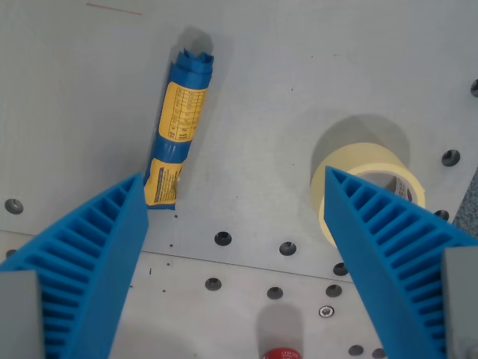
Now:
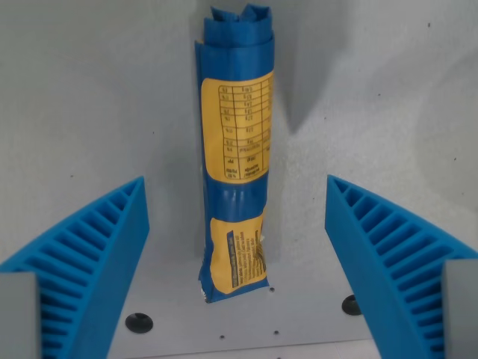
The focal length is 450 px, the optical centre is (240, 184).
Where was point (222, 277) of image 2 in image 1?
[150, 194]
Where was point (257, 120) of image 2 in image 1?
[192, 111]
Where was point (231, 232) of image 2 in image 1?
[163, 168]
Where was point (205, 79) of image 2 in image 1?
[171, 82]
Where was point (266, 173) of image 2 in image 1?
[190, 141]
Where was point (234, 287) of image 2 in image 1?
[154, 202]
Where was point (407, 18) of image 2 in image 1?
[281, 83]
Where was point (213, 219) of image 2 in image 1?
[154, 158]
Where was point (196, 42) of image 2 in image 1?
[171, 61]
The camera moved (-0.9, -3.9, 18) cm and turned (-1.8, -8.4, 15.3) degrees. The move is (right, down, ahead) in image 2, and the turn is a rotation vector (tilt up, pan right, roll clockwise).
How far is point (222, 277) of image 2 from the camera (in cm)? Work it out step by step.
Match in image 1: (150, 194)
Lens distortion: small
Without the rotation = (150, 194) rotated by (1.8, 8.4, -15.3) degrees = (220, 194)
Disparity in y = 194 − 277 = -83 px
Pixels from centre = 194 − 184 = 10 px
Depth = (focal length × move down − pixels from centre × move ahead) / disparity = (450 × (-3.9) − 10 × 18) / (-83) = (-1755 − 180) / (-83) = -1935 / (-83) = 23.3 cm
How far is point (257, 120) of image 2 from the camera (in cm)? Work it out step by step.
Match in image 1: (192, 111)
Lens distortion: small
Without the rotation = (192, 111) rotated by (1.8, 8.4, -15.3) degrees = (238, 104)
Disparity in x = 238 − 257 = -19 px
Pixels from centre = 238 − 240 = -2 px
Depth = (focal length × move right − pixels from centre × move ahead) / disparity = (450 × (-0.9) − (-2) × 18) / (-19) = (-405 − (-36)) / (-19) = -369 / (-19) = 19.4 cm
